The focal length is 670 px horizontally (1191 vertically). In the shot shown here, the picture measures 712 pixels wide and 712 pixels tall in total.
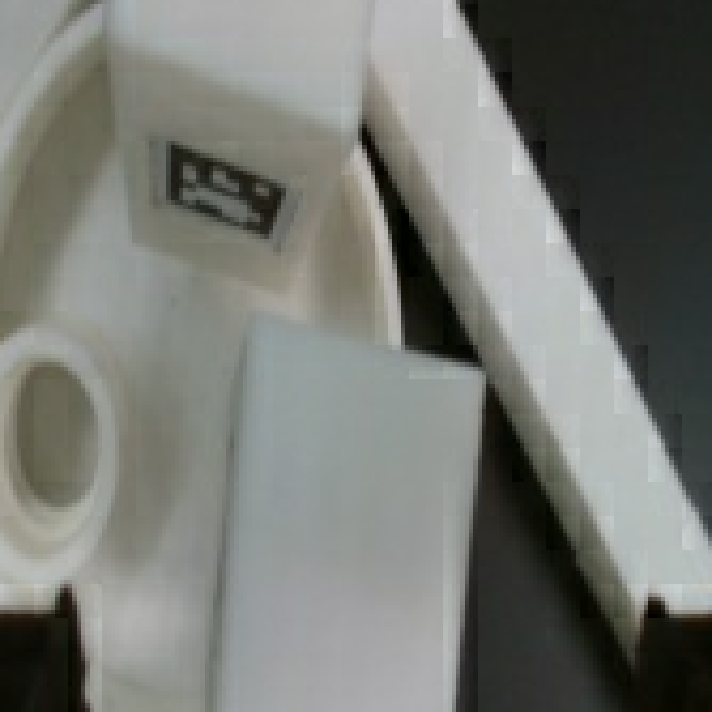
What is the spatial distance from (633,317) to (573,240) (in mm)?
23

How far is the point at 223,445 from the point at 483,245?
0.234 feet

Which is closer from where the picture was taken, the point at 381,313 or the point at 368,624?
the point at 368,624

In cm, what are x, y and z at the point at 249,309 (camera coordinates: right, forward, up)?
(-2.8, 17.2, 0.7)

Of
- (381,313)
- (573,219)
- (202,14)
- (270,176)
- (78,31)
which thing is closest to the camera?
(202,14)

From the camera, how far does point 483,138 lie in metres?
0.161

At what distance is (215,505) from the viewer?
0.173 metres

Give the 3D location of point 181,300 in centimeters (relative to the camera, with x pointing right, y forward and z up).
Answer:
(-4.4, 16.8, 0.8)

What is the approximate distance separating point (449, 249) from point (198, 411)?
6.8 centimetres

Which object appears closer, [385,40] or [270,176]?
[270,176]

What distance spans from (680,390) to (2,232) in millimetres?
190

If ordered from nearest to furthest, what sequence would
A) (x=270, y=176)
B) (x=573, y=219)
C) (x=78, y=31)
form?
(x=270, y=176) < (x=78, y=31) < (x=573, y=219)

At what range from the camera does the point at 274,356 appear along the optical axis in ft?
0.302

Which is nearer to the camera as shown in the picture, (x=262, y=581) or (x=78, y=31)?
(x=262, y=581)

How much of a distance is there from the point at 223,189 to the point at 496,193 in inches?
2.88

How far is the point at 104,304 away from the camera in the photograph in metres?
0.165

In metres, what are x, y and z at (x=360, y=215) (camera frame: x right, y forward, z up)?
(0.001, 0.159, 0.019)

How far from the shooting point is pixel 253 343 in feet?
0.302

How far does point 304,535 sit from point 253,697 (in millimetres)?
15

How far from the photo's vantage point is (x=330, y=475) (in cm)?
9.5

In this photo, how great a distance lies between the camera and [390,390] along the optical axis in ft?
0.315

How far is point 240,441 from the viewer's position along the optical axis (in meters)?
0.093

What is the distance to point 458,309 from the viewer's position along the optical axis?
188 millimetres
